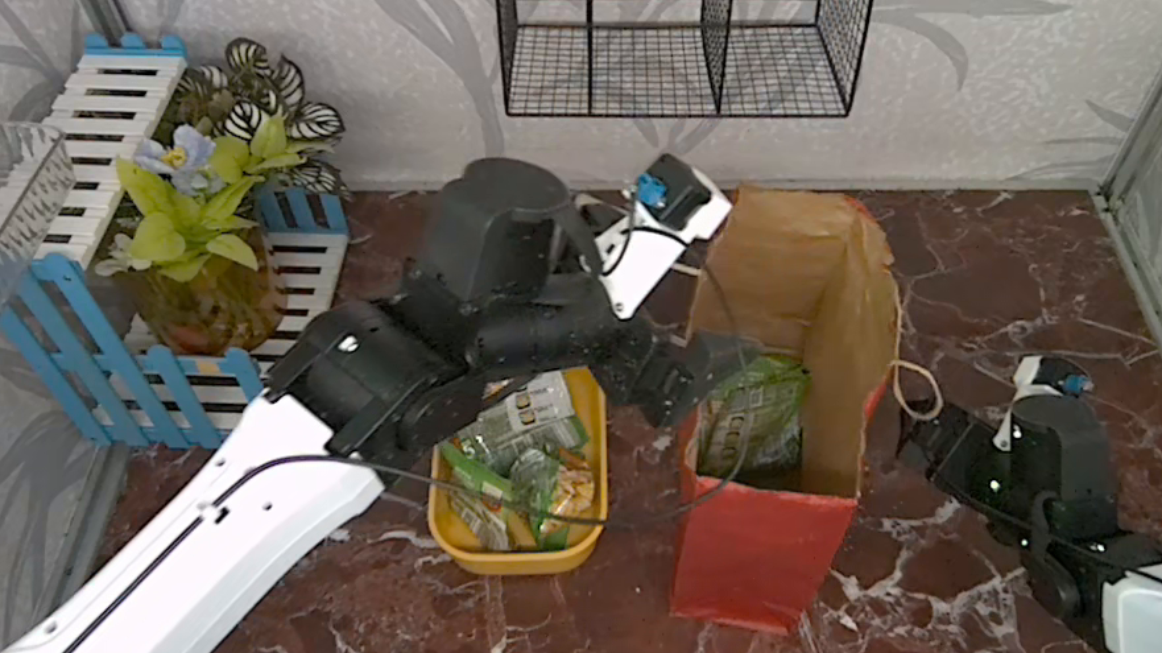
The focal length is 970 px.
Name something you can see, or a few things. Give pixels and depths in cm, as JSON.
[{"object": "potted artificial plant", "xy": [199, 242], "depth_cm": 85.1}]
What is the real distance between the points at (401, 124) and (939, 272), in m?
0.684
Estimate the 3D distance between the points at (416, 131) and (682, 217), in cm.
75.0
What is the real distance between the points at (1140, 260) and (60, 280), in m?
1.196
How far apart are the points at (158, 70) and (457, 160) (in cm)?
38.5
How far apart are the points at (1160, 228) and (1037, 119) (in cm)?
20.6
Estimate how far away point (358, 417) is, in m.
0.453
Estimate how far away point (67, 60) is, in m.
0.993
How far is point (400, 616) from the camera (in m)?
0.890
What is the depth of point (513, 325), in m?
0.532
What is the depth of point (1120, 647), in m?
0.613
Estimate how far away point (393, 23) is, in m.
1.091
